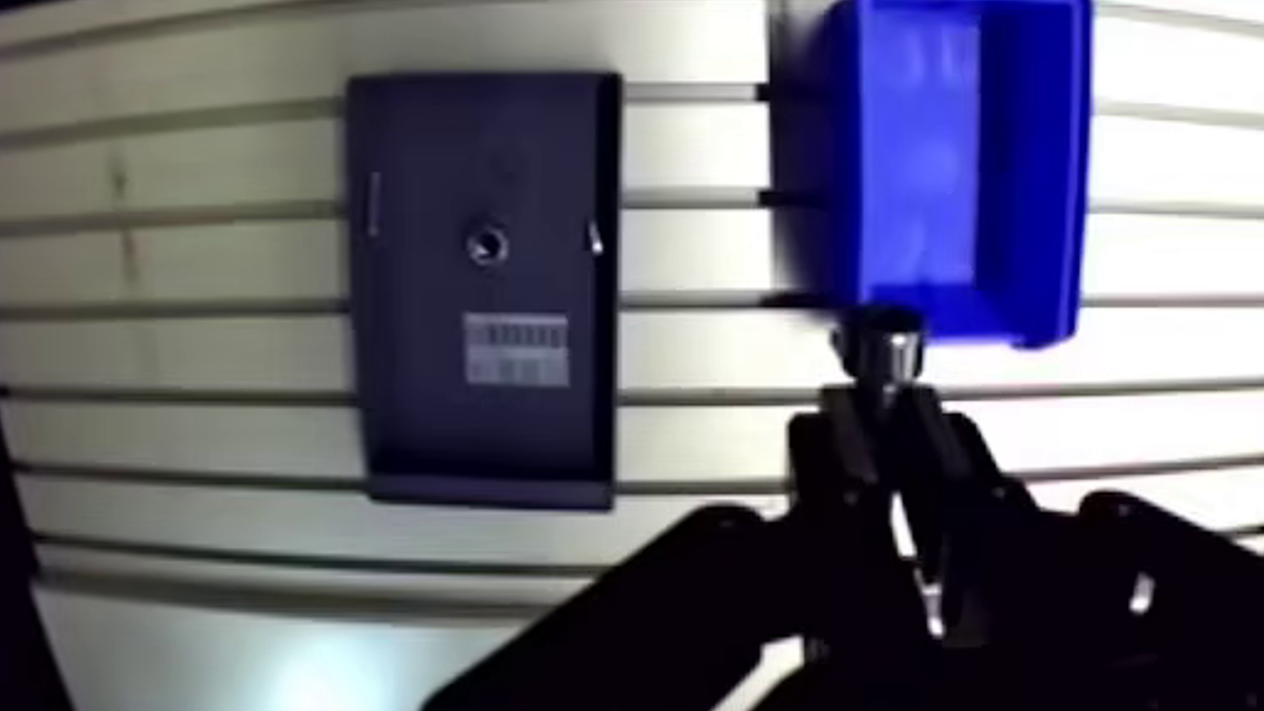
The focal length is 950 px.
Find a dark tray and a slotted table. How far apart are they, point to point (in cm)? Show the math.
Dark tray: pixel (421, 387), depth ≈ 45.6 cm
Slotted table: pixel (165, 451), depth ≈ 46.7 cm
Gap across the image ≈ 16.8 cm
Depth gap = 46.7 - 45.6 = 1.1 cm
Distance = √(gap across the image² + depth gap²) = √(16.8² + 1.1²) = 16.8 cm
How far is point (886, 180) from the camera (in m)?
0.444
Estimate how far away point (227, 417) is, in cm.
46.3
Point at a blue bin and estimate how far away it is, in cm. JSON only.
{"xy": [1043, 156], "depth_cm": 40.2}
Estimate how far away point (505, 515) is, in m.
0.484
